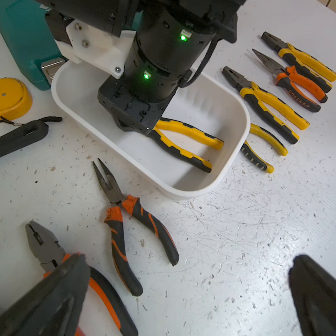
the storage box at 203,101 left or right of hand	Right
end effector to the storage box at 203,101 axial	26.8 cm
